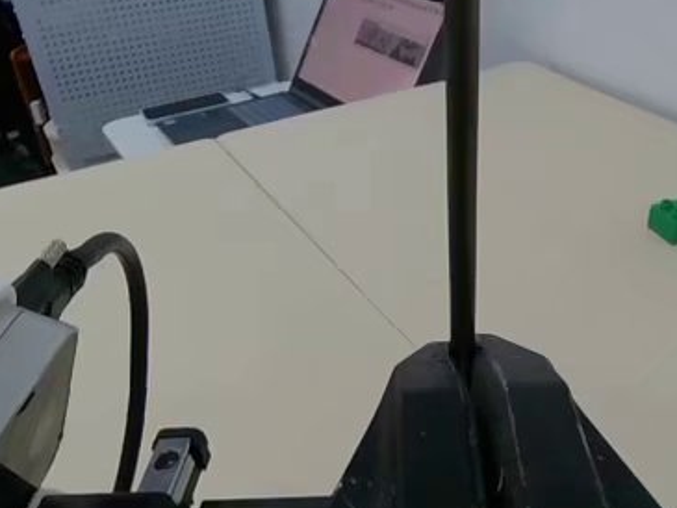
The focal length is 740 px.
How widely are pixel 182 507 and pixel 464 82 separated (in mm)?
126

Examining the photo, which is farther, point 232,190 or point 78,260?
point 232,190

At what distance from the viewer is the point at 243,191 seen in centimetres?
66.0

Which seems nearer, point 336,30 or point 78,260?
point 78,260

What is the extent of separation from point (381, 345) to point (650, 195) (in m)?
0.276

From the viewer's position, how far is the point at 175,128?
1.124m

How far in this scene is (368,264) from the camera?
1.749ft

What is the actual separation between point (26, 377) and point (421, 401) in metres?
0.072

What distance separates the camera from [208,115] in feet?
3.779

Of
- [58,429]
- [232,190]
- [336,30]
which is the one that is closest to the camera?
[58,429]

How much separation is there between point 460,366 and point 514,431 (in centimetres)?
1.6

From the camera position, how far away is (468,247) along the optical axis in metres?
0.087

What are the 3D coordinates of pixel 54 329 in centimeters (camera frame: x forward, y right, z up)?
(12.7, -4.8, -1.3)

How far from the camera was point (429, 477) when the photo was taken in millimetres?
64

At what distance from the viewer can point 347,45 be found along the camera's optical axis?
1117 millimetres

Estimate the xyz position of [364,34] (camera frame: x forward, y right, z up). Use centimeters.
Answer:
(108.7, 4.1, 32.1)

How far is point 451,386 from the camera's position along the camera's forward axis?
7.5 centimetres

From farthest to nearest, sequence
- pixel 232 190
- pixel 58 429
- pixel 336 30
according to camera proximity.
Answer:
pixel 336 30 > pixel 232 190 > pixel 58 429

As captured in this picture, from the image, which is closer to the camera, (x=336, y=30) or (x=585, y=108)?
(x=585, y=108)

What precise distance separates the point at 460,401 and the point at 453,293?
19mm

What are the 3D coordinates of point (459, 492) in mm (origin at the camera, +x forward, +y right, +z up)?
(63, 11, -21)

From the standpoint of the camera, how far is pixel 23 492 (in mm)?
129

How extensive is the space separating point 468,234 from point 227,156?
66.4 centimetres
